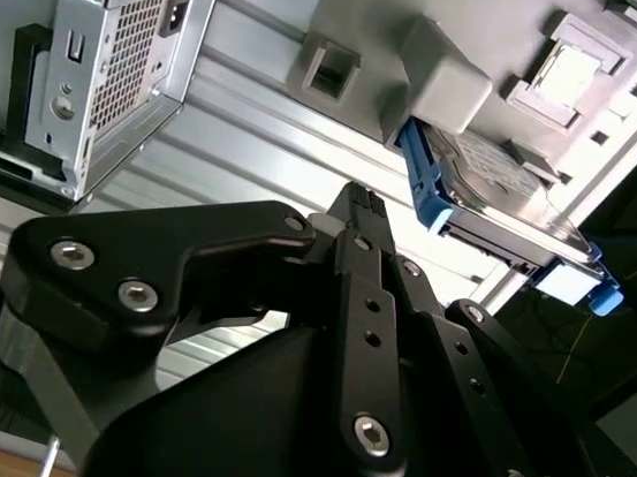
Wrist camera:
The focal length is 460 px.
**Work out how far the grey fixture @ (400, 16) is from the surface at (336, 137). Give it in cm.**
Estimated: 9.9 centimeters.

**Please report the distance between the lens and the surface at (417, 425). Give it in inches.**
Roughly 3.1 inches from the viewpoint.

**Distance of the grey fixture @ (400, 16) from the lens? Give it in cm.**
Close to 30.9 centimeters.

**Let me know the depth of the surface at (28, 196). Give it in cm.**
21.4 centimeters from the camera.

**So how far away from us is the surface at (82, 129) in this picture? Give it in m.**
The surface at (82, 129) sits about 0.190 meters away.

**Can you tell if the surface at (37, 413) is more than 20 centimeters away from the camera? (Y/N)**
N

